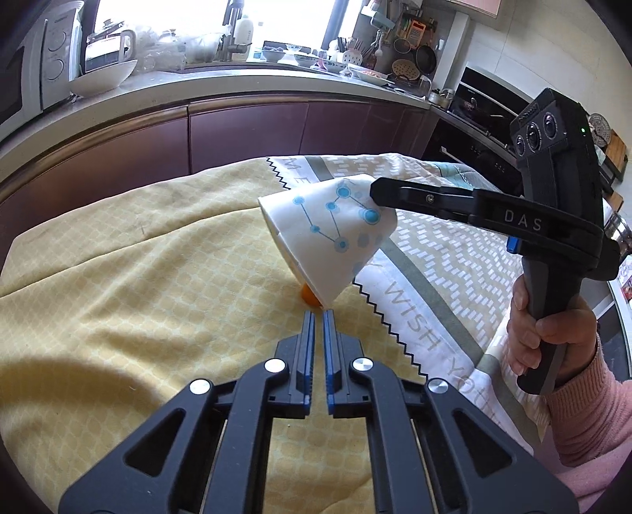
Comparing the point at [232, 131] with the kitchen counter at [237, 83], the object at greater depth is the point at [232, 131].
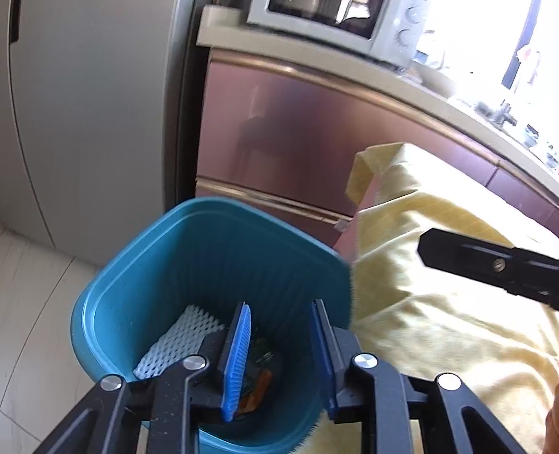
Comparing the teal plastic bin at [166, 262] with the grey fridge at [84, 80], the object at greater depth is the grey fridge.
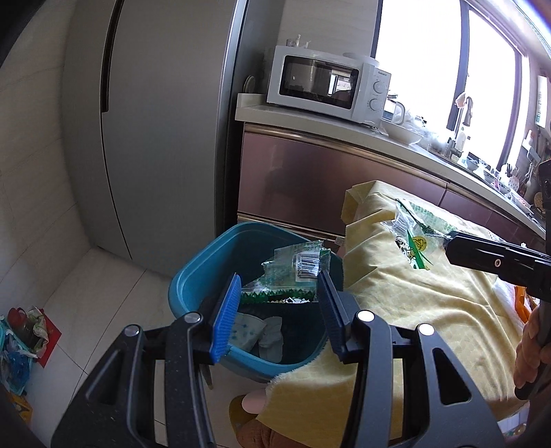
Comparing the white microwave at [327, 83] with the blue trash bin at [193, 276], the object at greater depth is the white microwave.
